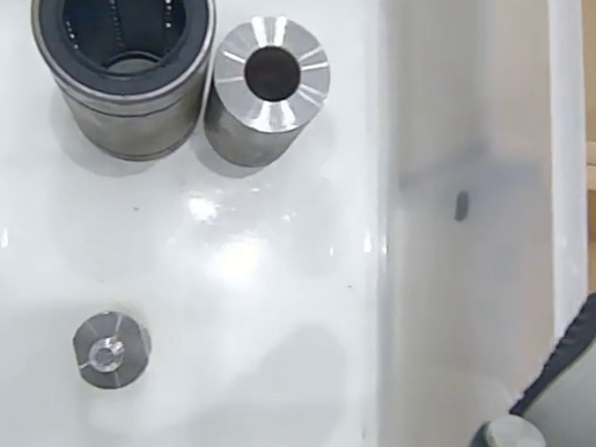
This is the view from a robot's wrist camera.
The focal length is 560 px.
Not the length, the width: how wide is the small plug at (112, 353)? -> 2.3 centimeters.
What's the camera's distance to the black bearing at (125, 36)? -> 19.1 centimeters.
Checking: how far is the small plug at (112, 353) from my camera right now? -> 17.0 centimeters.
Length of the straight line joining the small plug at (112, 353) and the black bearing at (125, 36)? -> 10.9 centimeters.
